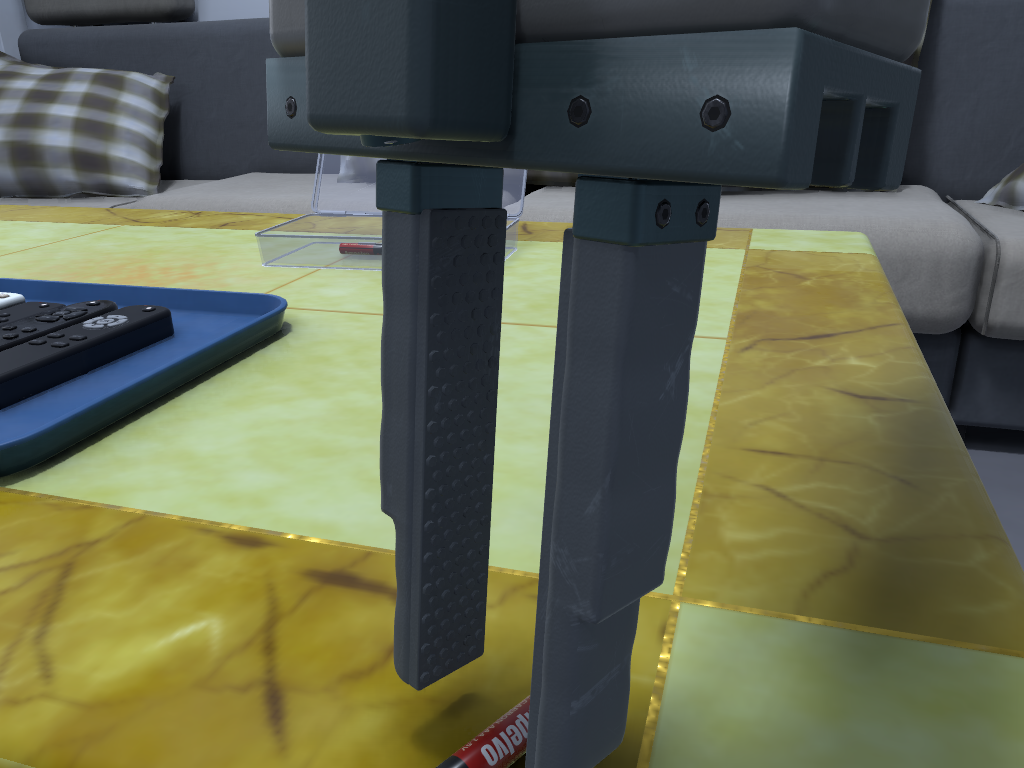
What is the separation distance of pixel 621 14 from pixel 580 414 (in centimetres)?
6.8

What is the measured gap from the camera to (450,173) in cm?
17.7

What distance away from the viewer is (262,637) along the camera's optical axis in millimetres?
253

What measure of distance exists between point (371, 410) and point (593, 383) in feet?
0.94

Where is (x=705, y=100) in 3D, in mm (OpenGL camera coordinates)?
(27, 39, -113)

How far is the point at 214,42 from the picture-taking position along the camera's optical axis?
192.1cm

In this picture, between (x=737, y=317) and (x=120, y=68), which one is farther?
(x=120, y=68)

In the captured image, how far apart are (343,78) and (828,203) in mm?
1377

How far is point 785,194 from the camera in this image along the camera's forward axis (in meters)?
1.47

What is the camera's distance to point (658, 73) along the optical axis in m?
0.12

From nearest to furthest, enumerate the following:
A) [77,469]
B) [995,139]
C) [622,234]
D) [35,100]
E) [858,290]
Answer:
[622,234] < [77,469] < [858,290] < [995,139] < [35,100]

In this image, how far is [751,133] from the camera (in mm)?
109

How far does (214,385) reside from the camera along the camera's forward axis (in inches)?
18.10

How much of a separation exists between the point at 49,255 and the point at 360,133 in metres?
0.81

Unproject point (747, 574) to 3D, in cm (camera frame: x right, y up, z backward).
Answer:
(8.1, -6.5, -27.8)

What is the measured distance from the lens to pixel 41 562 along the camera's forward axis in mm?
296

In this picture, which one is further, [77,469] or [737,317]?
[737,317]

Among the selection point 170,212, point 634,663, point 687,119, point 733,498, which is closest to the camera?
point 687,119

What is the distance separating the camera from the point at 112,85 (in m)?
1.83

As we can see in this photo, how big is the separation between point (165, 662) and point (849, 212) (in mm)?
1273

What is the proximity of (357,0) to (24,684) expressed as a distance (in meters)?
0.22

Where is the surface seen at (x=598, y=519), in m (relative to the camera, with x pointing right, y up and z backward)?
(0.016, -0.026, -0.153)
